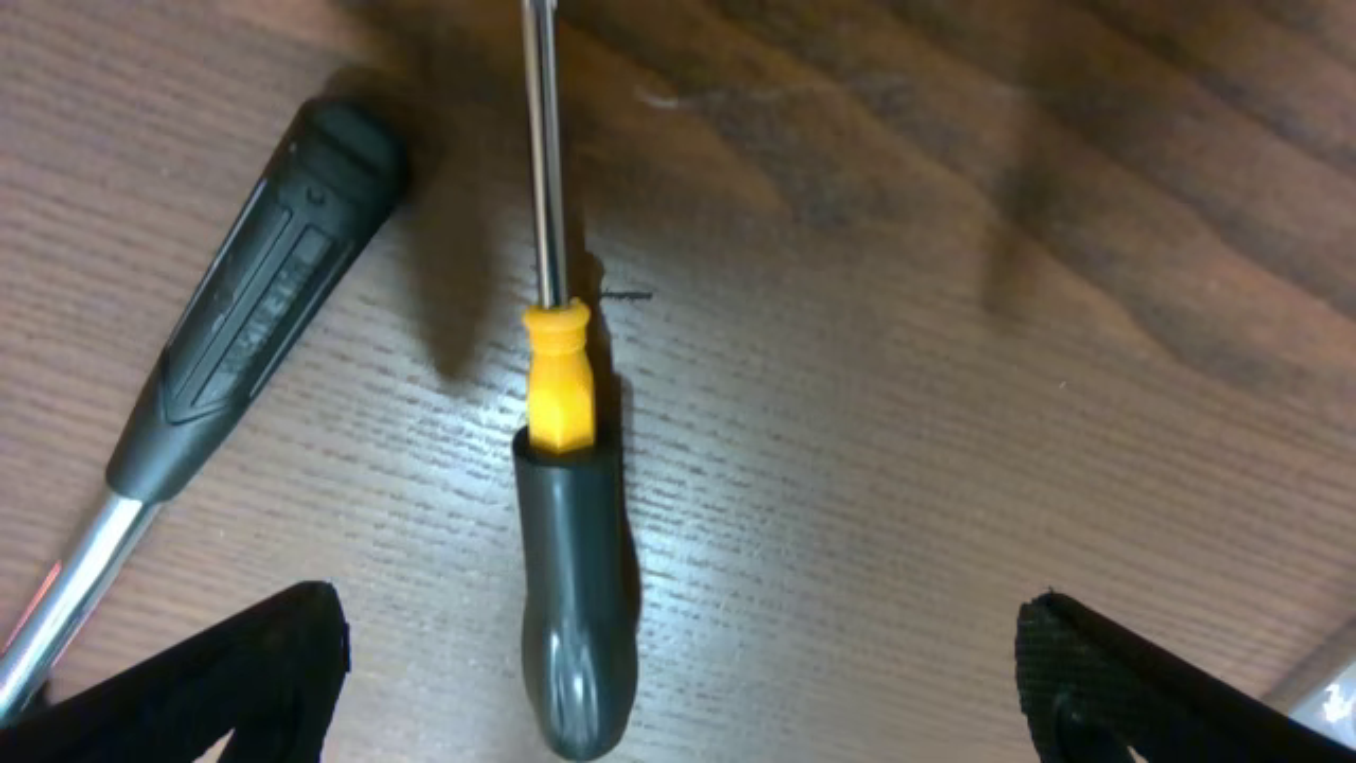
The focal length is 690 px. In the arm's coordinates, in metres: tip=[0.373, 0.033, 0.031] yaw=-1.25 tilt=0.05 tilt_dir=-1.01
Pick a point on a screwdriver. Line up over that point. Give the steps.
Screwdriver: at (566, 454)
Where the gripper would land: (668, 462)
Gap right in the image ≈ -0.017 m
Gap up in the image ≈ 0.011 m
Image right, in the arm's axes = (cos(yaw), sin(yaw)) = (cos(-1.25), sin(-1.25)) = (0.315, -0.949)
Image up, in the arm's axes = (-sin(yaw), cos(yaw)) = (0.949, 0.315)
Move = gap right · image right + gap up · image up = -0.017 · (0.315, -0.949) + 0.011 · (0.949, 0.315) = (0.005, 0.020) m
Goal = tip + move = (0.373, 0.033) + (0.005, 0.020) = (0.378, 0.053) m
Distance to move = √(0.005² + 0.020²) = 0.021 m
Lined up already (within 0.02 m)? 0.021 ≥ 0.02, so no
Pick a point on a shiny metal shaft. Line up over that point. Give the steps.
Shiny metal shaft: at (81, 575)
Where the gripper would land: (668, 462)
Gap right in the image ≈ -0.122 m
Gap up in the image ≈ -0.027 m
Image right, in the arm's axes = (cos(yaw), sin(yaw)) = (cos(-1.25), sin(-1.25)) = (0.315, -0.949)
Image up, in the arm's axes = (-sin(yaw), cos(yaw)) = (0.949, 0.315)
Move = gap right · image right + gap up · image up = -0.122 · (0.315, -0.949) + (-0.027) · (0.949, 0.315) = (-0.064, 0.107) m
Goal = tip + move = (0.373, 0.033) + (-0.064, 0.107) = (0.309, 0.140) m
Distance to move = √((-0.064)² + 0.107²) = 0.125 m
Lined up already (within 0.02 m)? 0.125 ≥ 0.02, so no
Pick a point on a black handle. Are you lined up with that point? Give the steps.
Black handle: at (331, 183)
Where the gripper would land: (668, 462)
Gap right in the image ≈ -0.048 m
Gap up in the image ≈ 0.054 m
Image right, in the arm's axes = (cos(yaw), sin(yaw)) = (cos(-1.25), sin(-1.25)) = (0.315, -0.949)
Image up, in the arm's axes = (-sin(yaw), cos(yaw)) = (0.949, 0.315)
Move = gap right · image right + gap up · image up = -0.048 · (0.315, -0.949) + 0.054 · (0.949, 0.315) = (0.036, 0.063) m
Goal = tip + move = (0.373, 0.033) + (0.036, 0.063) = (0.409, 0.096) m
Distance to move = √(0.036² + 0.063²) = 0.073 m
Lined up (within 0.02 m)? 0.073 ≥ 0.02, so no
